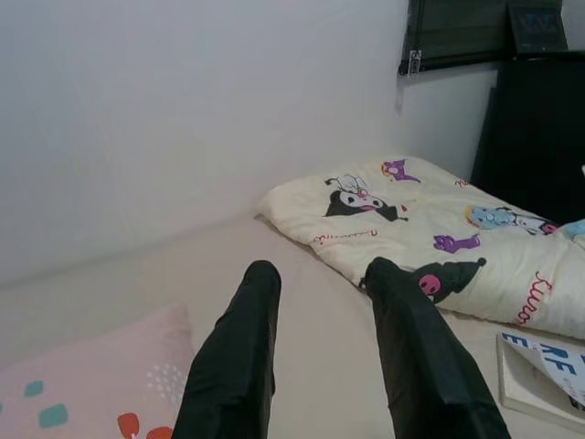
Find the depth of point (342,18). In cm, please. Leave out the unit.
Answer: 95.2
Now determine: point (398,29) or point (356,238), which is farther from the camera?
Answer: point (398,29)
What's the spatial distance between point (356,238) and point (270,18)? In cm, please. Leave out the unit.
Answer: 53.6
Which is the more distant of point (270,18) and point (347,199)?
Answer: point (347,199)
Please report the distance between the lens and point (222,212). In cm, please. Leave out the unit.
Answer: 98.2
How far does the camera sit from point (388,26)? In cm, please. Leave out the unit.
Answer: 105.6
